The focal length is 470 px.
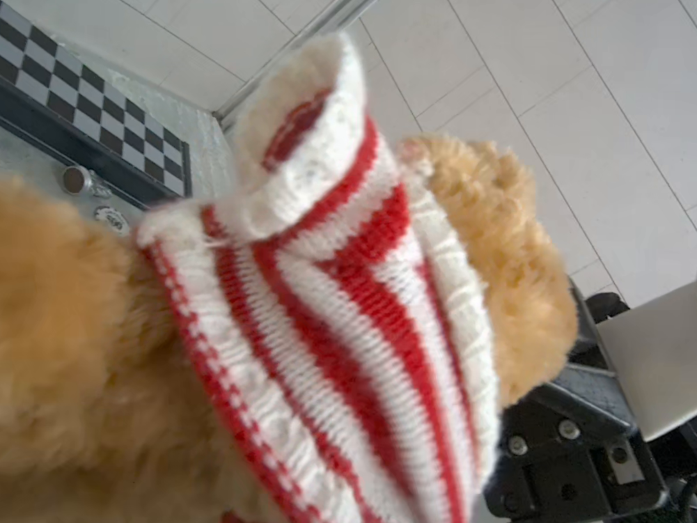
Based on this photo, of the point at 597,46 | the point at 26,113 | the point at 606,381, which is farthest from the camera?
the point at 597,46

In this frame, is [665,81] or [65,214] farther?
[665,81]

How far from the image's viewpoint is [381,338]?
8.9 cm

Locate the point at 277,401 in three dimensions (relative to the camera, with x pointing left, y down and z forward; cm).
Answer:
(1.3, 2.4, 8.3)

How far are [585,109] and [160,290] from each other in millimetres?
759

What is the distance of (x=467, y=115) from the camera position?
2.550 feet

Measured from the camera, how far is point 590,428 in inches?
7.03

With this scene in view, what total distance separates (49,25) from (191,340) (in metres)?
0.70

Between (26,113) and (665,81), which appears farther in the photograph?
(665,81)

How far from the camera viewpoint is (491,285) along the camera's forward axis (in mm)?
115

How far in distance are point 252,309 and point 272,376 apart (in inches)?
0.50

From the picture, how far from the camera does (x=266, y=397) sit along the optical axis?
0.269ft

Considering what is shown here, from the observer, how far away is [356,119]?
9.8 centimetres

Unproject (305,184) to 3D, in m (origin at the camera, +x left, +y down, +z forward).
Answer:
(0.009, -0.014, 0.092)

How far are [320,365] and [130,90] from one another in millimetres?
731

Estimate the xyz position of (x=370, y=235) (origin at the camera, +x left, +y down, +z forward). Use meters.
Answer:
(-0.004, -0.004, 0.094)

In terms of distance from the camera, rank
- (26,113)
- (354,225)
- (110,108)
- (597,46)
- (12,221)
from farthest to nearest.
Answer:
(597,46) → (110,108) → (26,113) → (354,225) → (12,221)

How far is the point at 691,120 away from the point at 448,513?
75.8 centimetres

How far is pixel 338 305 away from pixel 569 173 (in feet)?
2.37

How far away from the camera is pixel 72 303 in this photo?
8.1cm

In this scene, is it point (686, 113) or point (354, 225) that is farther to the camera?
point (686, 113)

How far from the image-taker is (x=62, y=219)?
0.08 metres

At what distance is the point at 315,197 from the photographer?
93mm
